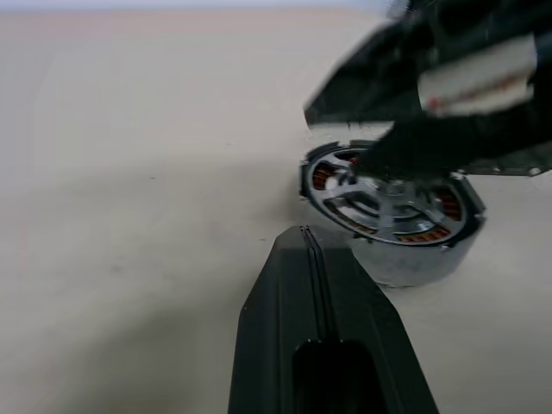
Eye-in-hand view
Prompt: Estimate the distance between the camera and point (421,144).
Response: roughly 11.6 centimeters

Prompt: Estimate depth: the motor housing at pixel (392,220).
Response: roughly 15.3 centimeters

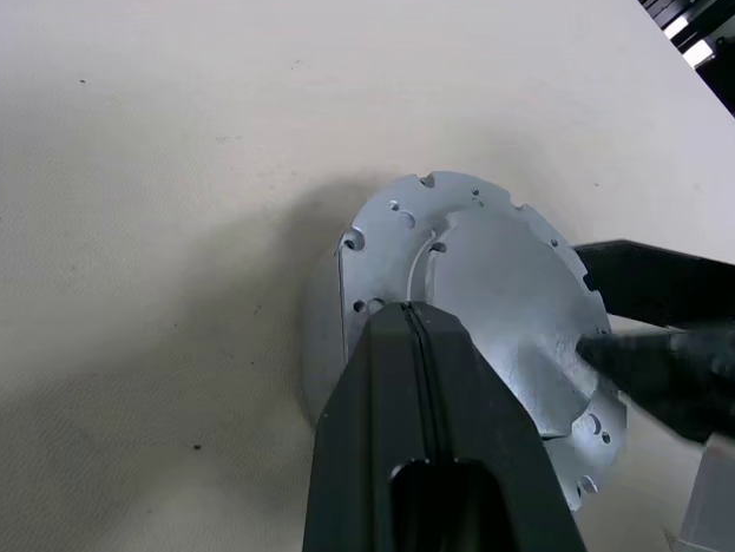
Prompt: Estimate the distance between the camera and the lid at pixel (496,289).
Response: roughly 11.4 centimeters

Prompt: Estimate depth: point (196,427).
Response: roughly 10.7 centimeters

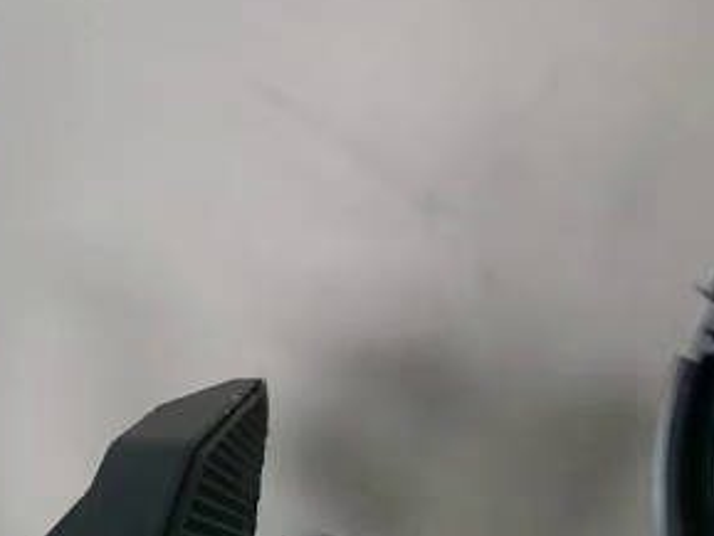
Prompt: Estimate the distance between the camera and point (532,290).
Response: roughly 18.5 centimeters

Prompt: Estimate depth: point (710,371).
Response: roughly 12.5 centimeters

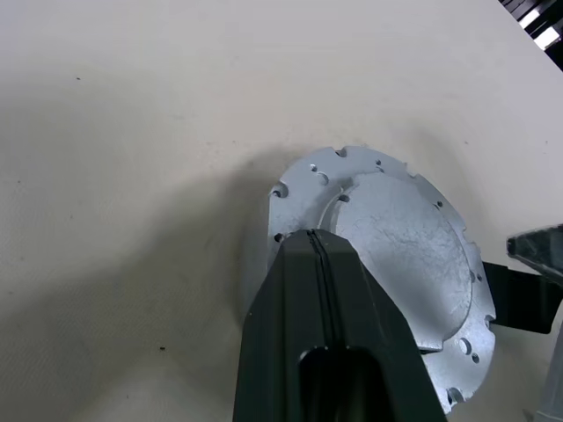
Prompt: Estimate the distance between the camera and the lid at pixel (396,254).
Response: roughly 11.1 centimeters

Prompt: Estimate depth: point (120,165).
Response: roughly 12.1 centimeters

